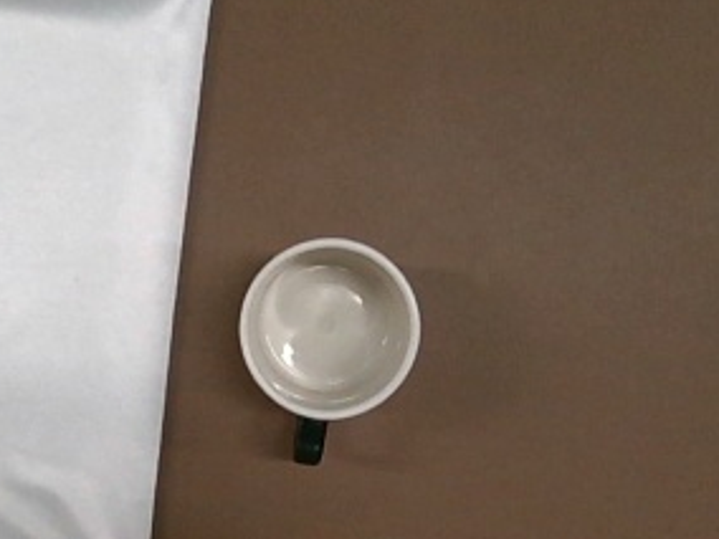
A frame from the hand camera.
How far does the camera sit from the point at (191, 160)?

23.8 in

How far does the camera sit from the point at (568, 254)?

24.1 in

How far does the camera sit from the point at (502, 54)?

24.2 in

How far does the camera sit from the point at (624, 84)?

24.3 in

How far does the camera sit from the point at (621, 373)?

24.1 in

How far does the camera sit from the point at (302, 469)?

23.7 in

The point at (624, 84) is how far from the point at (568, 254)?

4.1 in

